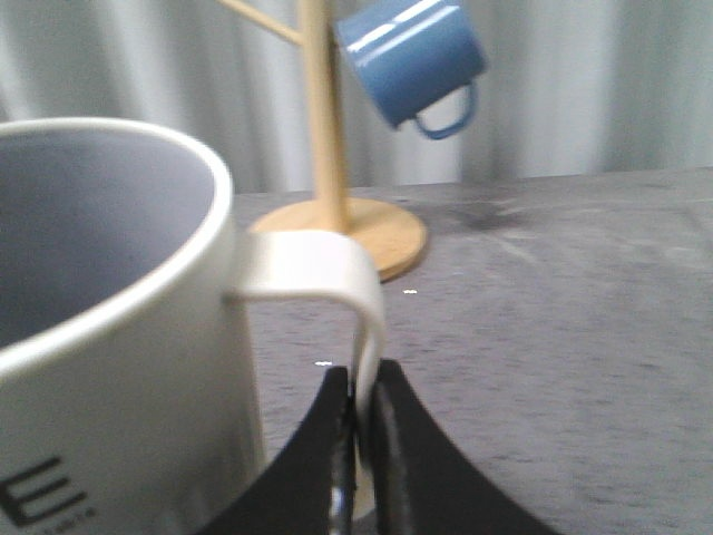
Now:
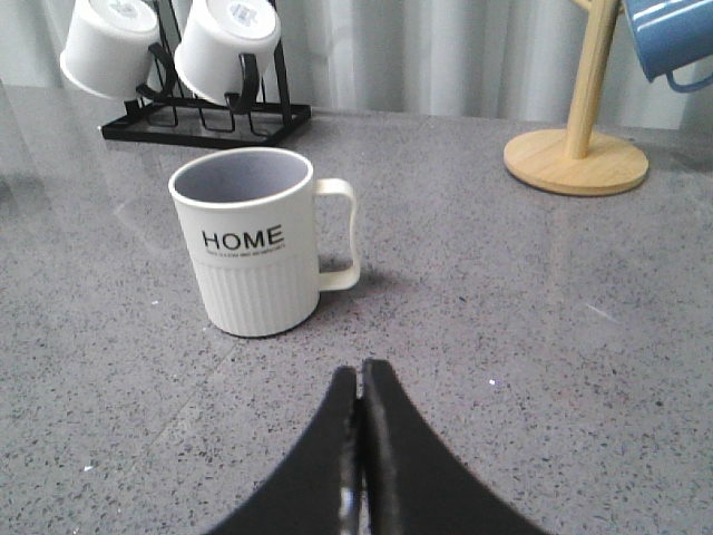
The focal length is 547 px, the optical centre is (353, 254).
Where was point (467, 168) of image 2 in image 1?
hidden
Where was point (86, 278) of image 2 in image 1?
out of view
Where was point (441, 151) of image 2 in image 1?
hidden
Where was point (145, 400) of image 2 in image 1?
out of view
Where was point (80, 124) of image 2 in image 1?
out of view
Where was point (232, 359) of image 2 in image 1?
out of view
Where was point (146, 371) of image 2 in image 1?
out of view
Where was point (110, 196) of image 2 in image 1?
out of view
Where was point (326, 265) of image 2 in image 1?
out of view
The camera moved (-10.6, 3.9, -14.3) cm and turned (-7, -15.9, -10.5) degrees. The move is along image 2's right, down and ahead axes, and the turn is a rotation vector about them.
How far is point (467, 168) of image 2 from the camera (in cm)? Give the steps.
Same point in image 1: hidden, so can't triangulate
Depth by eye ≈ 54.0 cm
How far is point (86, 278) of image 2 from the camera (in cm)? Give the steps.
Same point in image 1: out of view, so can't triangulate
Depth by eye ≈ 41.3 cm
